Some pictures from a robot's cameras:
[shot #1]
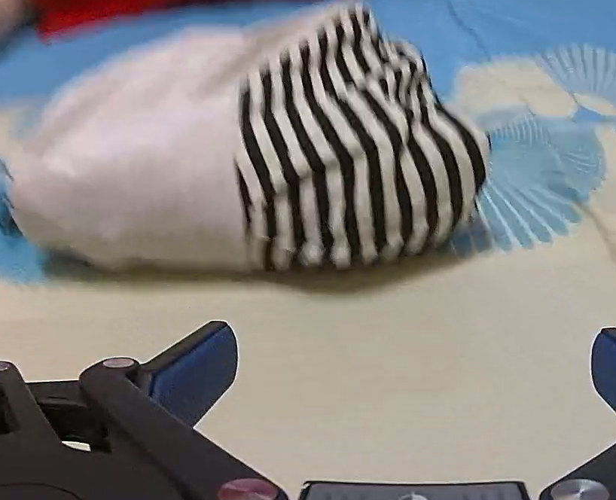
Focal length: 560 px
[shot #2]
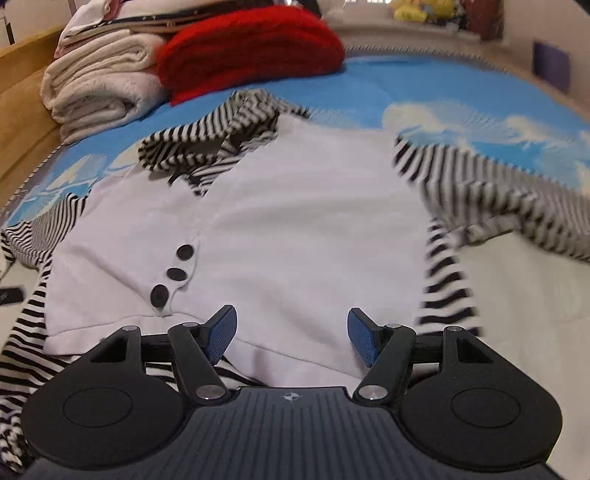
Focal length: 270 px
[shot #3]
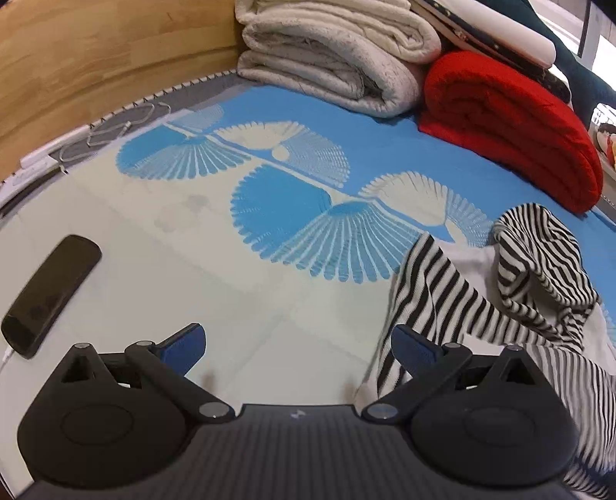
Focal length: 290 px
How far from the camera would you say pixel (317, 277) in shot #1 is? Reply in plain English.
Roughly 34.4 centimetres from the viewpoint.

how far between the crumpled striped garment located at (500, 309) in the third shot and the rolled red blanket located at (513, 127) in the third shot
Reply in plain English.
Looks like 50.3 centimetres.

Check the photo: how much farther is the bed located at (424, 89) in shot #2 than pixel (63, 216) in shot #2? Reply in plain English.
Something like 20.1 centimetres.

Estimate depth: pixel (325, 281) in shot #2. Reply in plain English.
Roughly 21.7 centimetres.

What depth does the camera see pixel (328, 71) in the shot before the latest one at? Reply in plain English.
The camera is 71.0 centimetres from pixel (328, 71) in the shot before the latest one.

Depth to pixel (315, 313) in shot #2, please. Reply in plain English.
Around 19.6 centimetres.

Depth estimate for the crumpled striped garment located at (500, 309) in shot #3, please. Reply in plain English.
It's 26.1 centimetres away.

